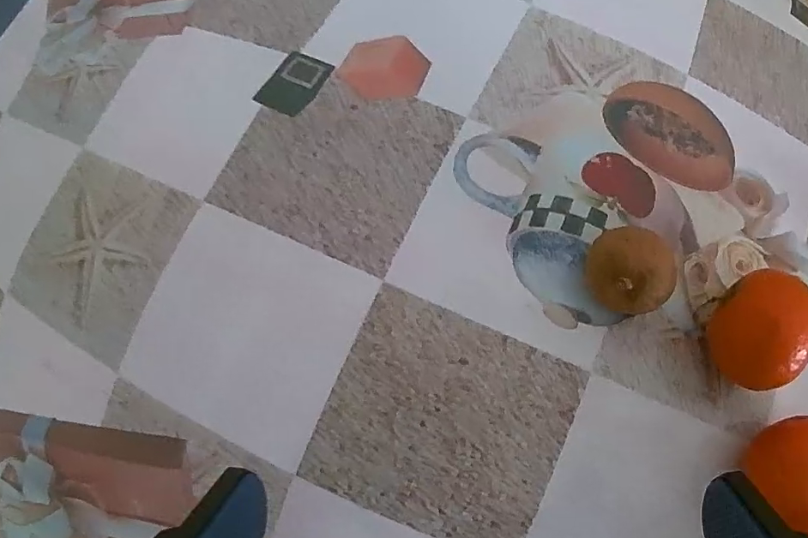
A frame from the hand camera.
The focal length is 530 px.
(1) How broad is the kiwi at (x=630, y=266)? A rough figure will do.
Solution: roughly 0.03 m
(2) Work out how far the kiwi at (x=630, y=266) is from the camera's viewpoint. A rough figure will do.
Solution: roughly 0.14 m
